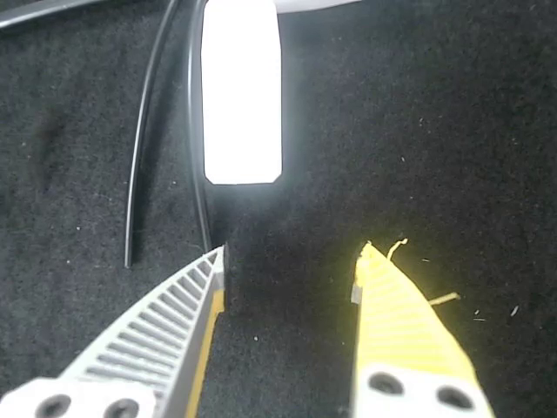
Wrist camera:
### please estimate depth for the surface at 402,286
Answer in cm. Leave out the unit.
11.0

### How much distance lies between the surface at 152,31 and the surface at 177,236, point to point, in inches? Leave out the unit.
2.7

